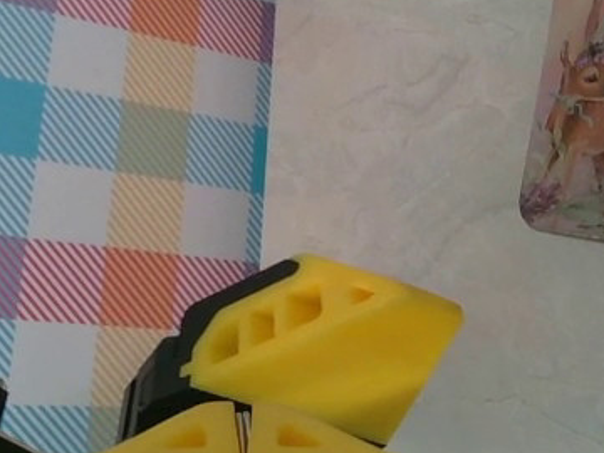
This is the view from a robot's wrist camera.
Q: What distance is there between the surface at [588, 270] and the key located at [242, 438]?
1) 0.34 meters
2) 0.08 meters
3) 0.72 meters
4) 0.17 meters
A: 1
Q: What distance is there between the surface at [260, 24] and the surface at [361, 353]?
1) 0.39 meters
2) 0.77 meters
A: 2
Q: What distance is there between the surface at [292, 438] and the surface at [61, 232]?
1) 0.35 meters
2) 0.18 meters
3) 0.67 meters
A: 3
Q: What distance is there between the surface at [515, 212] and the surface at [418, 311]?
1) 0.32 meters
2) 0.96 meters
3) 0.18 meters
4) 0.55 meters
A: 1
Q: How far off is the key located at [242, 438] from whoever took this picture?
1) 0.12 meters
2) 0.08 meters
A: 2
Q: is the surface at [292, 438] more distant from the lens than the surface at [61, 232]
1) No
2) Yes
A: 1
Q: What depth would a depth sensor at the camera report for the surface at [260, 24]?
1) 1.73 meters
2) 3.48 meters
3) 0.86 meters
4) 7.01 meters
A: 3
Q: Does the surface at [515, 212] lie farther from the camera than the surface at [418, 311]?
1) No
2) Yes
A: 2
